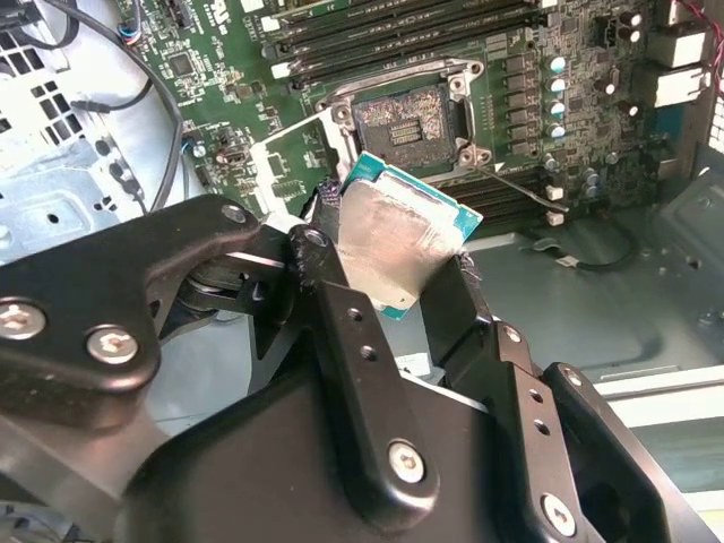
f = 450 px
How far does the camera sit from the spot at (x=114, y=294)?
Around 6.8 centimetres.
Give me the depth of the spot at (x=561, y=252).
Around 30.0 centimetres.
The spot at (x=558, y=199) further away than the spot at (x=580, y=58)? (Y/N)
Y.
